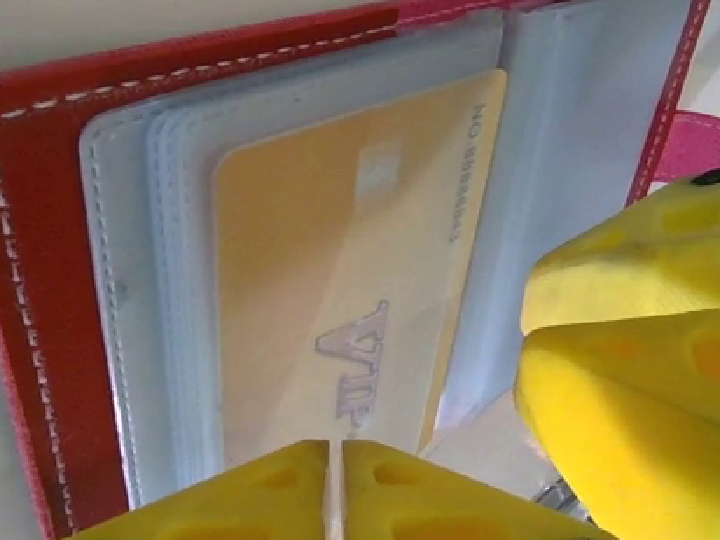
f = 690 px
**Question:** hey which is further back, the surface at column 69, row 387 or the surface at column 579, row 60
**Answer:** The surface at column 579, row 60

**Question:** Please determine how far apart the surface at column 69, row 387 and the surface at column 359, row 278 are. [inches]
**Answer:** 1.7 inches

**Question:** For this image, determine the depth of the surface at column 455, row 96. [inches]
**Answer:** 3.9 inches

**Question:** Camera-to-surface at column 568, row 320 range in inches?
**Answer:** 4.8 inches

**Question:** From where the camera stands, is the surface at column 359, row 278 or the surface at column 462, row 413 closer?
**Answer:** The surface at column 359, row 278

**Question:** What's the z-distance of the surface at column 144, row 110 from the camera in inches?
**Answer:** 2.8 inches

